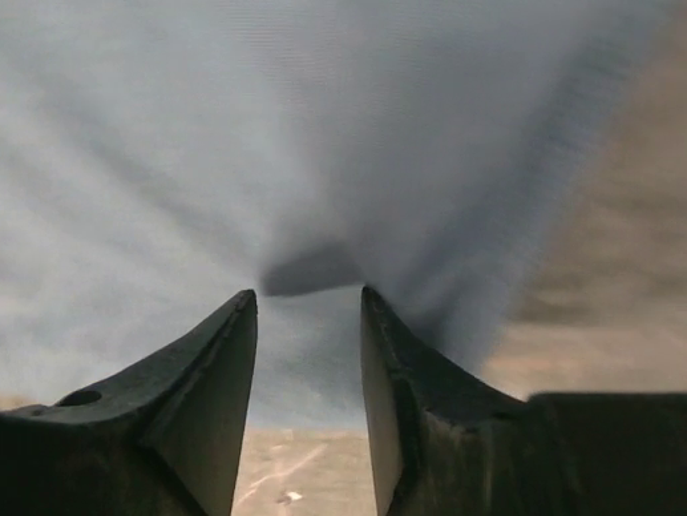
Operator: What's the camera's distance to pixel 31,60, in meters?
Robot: 0.130 meters
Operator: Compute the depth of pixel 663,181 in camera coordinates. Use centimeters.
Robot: 10.9 centimeters
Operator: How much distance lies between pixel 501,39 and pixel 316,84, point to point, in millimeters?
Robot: 39 millimeters
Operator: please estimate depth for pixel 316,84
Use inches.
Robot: 4.5 inches
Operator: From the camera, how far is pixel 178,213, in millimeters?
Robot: 150 millimeters
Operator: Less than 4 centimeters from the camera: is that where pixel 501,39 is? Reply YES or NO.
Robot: NO
